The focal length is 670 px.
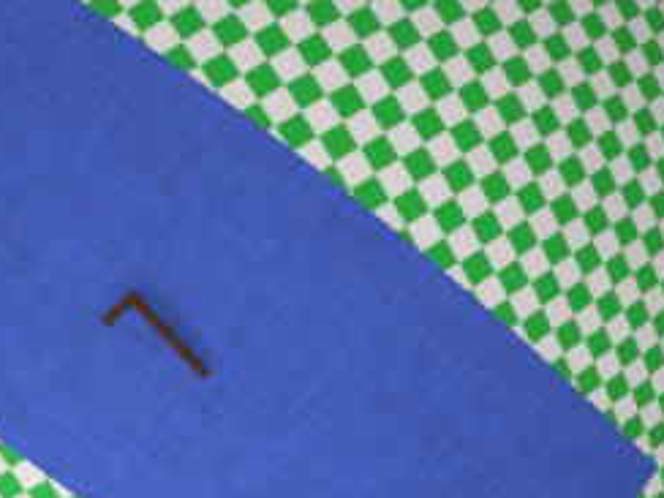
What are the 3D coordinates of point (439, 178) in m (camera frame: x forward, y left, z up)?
(0.373, -0.061, 0.040)

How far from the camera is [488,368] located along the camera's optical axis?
382 millimetres

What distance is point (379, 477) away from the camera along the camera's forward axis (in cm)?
37.4

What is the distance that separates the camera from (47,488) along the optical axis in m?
0.343

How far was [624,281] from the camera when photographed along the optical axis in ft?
1.297

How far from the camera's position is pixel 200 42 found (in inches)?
13.72

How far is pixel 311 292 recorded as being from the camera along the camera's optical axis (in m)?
0.363

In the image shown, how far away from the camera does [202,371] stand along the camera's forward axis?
1.148 feet

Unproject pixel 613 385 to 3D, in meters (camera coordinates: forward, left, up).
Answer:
(0.397, -0.182, -0.081)

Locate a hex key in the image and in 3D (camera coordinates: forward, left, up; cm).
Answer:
(159, 327), at (34.5, 9.2, -4.2)

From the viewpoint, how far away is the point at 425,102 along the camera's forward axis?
37.0cm
